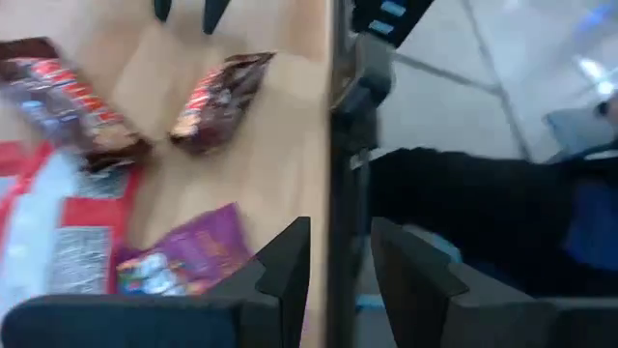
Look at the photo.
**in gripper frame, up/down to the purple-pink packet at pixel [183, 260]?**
Down by 31 millimetres

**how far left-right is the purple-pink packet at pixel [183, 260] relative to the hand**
Left by 70 millimetres

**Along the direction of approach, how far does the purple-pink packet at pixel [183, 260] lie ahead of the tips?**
26 millimetres

